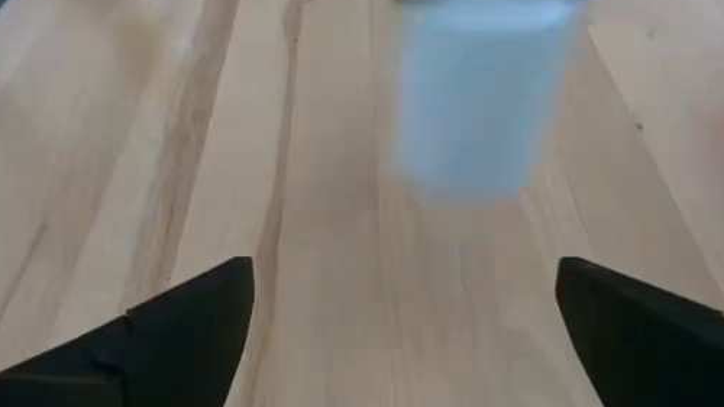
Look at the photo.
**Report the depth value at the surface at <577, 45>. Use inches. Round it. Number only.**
11

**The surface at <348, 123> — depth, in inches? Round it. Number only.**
10

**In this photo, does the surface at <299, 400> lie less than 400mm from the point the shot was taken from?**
Yes

